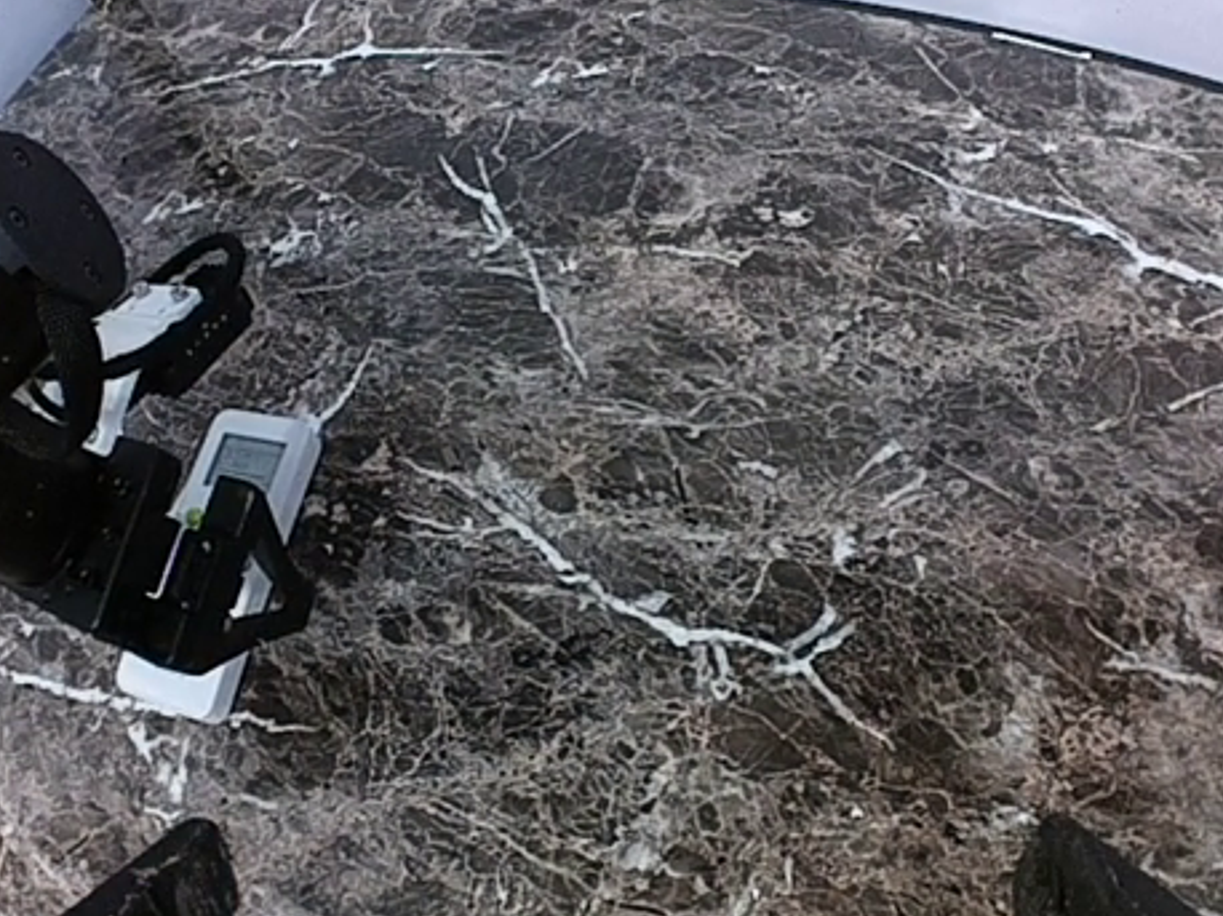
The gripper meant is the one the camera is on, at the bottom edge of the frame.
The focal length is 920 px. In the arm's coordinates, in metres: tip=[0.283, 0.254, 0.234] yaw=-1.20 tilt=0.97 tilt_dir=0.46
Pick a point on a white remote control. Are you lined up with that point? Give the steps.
White remote control: at (257, 449)
Where the gripper would land if lowered vertically: (707, 892)
Offset right in the picture ≈ -0.195 m
Offset up in the picture ≈ 0.182 m
Picture right, in the arm's axes = (cos(yaw), sin(yaw)) = (cos(-1.20), sin(-1.20)) = (0.362, -0.932)
Picture up, in the arm's axes = (-sin(yaw), cos(yaw)) = (0.932, 0.362)
Move = offset right × picture right + offset up × picture up = -0.195 × (0.362, -0.932) + 0.182 × (0.932, 0.362) = (0.099, 0.248) m
Target = tip + move = (0.283, 0.254) + (0.099, 0.248) = (0.382, 0.502) m
Length of the move = √(0.099² + 0.248²) = 0.267 m
Lined up (within 0.02 m)? 0.267 ≥ 0.02, so no
